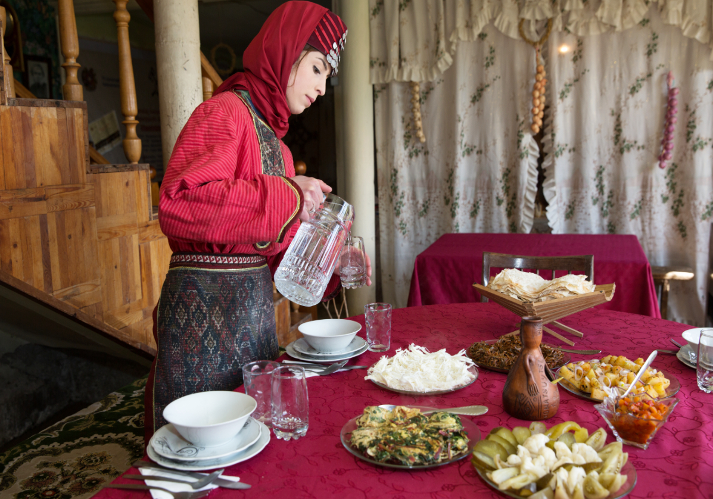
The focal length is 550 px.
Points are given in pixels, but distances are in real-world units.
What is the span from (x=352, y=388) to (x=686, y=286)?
3.44 metres

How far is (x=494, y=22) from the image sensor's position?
13.0 ft

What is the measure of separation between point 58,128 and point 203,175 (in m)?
1.55

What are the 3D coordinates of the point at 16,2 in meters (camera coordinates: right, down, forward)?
(-3.17, -2.30, 5.08)

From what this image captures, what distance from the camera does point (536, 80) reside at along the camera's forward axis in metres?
3.89

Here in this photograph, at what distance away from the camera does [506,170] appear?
416 cm

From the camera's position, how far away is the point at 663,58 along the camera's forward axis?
3.62 metres

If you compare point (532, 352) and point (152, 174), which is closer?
point (532, 352)

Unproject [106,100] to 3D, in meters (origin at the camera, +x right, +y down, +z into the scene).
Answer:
(-2.86, -1.71, 6.25)

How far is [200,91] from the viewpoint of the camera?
2.96 meters

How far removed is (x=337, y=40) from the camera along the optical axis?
1491mm

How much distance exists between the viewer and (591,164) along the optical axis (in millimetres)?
3883

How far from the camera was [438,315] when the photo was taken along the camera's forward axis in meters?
1.81

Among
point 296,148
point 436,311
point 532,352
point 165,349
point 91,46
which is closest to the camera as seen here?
point 532,352

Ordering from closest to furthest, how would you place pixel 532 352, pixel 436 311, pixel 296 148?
pixel 532 352 < pixel 436 311 < pixel 296 148

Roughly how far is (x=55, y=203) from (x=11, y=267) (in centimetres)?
34

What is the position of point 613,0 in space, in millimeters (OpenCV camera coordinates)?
(1688, -1636, 3590)

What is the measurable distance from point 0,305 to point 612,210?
3.79m

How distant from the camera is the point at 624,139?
3787 mm

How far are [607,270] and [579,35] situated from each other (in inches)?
74.2

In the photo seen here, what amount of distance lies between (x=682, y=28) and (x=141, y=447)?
12.9 feet

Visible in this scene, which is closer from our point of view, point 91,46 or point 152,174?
point 152,174

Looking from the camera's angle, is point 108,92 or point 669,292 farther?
point 108,92
